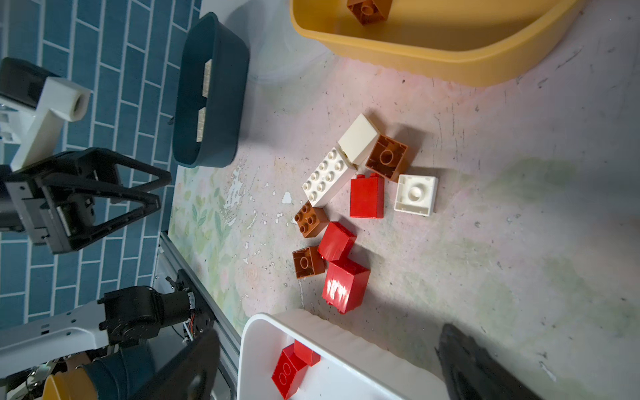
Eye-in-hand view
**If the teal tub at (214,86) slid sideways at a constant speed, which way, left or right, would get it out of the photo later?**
right

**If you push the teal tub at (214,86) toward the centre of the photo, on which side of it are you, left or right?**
left

